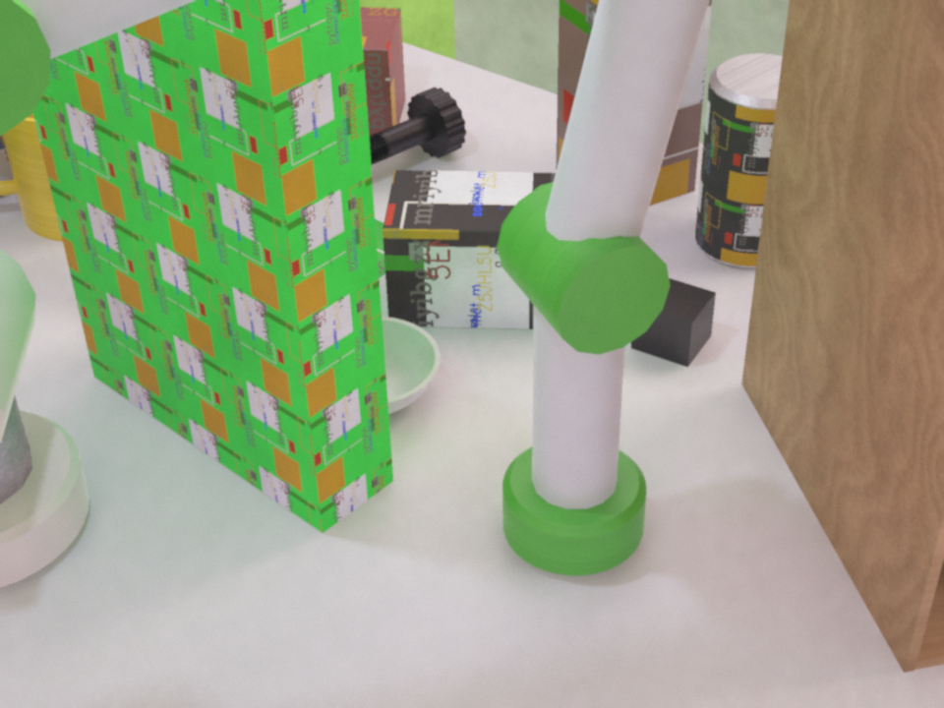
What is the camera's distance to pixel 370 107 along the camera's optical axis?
104.5 cm

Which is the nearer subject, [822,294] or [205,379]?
[822,294]

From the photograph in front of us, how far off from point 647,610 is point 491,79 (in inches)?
21.81

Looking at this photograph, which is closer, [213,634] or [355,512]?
[213,634]

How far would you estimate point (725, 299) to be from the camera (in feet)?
2.974

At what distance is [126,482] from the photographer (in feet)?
2.580

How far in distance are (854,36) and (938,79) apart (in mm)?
76

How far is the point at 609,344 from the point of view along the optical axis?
2.106 ft

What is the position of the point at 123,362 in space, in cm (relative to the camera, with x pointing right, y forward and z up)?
(-19.6, 81.9, -0.5)

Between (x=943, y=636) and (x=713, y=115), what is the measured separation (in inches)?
13.73

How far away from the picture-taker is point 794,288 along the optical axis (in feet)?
2.431

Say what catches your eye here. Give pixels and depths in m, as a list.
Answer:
- bolt (423, 128): 1.022 m

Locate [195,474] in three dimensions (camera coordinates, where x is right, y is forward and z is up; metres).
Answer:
(-0.150, 0.790, -0.065)

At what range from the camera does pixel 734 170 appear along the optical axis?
888 millimetres

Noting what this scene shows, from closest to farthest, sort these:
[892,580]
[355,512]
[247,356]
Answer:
[892,580] → [247,356] → [355,512]

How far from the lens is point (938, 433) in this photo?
60.6 centimetres

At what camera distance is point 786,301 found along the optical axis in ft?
2.474

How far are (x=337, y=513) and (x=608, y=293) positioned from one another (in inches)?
8.39
